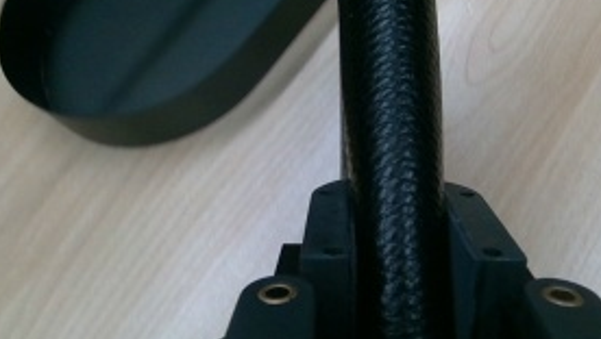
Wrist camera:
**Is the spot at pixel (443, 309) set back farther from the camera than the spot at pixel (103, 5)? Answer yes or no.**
no

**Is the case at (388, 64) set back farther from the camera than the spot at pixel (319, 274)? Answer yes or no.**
yes

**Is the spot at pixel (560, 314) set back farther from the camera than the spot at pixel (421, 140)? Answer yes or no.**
no

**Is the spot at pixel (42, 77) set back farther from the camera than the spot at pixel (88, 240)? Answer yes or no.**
yes

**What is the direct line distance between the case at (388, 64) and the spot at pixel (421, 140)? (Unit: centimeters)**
about 1.8 cm

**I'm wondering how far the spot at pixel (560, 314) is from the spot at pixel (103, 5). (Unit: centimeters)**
about 31.0 cm

